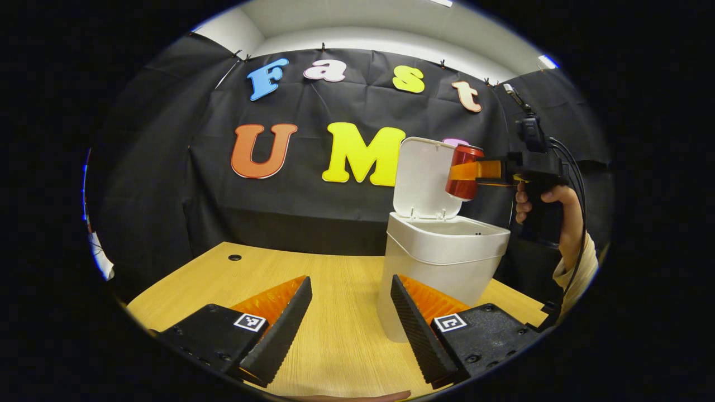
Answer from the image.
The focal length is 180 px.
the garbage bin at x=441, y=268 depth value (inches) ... 8
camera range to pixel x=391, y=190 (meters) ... 0.76
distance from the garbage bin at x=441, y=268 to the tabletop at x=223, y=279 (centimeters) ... 57
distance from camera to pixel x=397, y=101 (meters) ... 0.74
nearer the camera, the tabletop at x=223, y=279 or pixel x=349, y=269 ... tabletop at x=223, y=279
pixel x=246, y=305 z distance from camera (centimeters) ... 8
